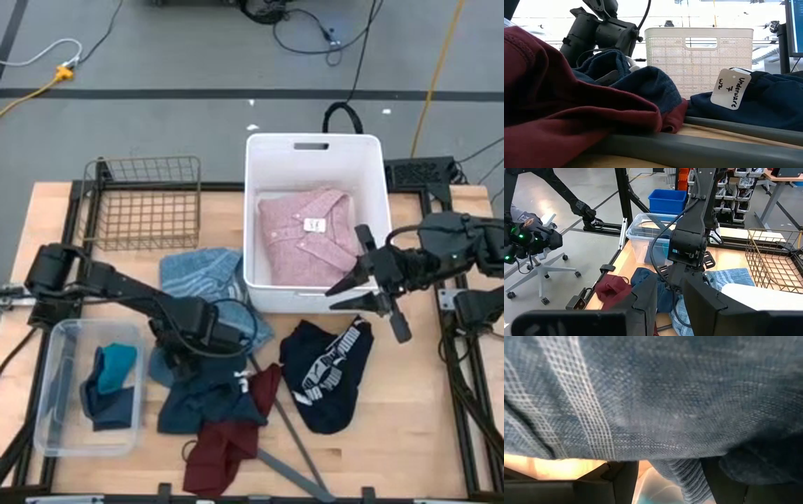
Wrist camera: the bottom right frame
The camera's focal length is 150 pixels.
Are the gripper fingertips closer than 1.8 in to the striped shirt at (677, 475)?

Yes.

